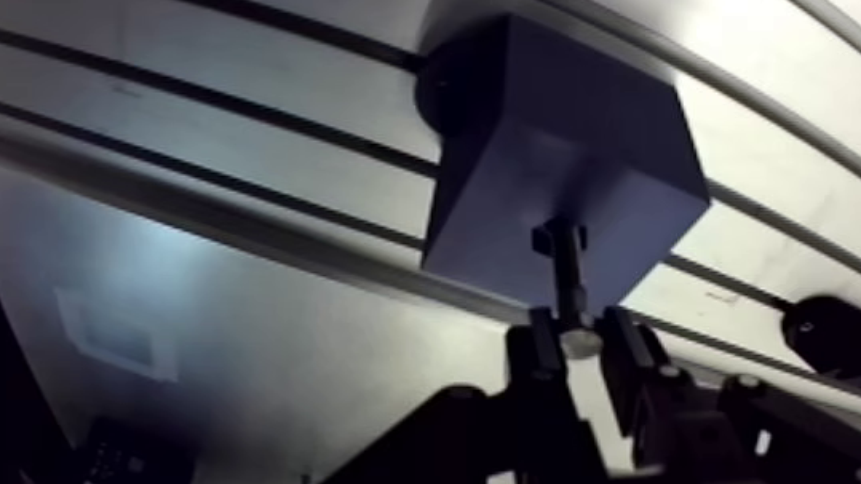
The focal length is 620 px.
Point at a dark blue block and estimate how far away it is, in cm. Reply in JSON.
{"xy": [567, 144], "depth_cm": 17.4}
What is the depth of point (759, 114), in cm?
23.6
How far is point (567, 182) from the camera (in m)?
0.185
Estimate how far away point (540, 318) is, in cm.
16.6
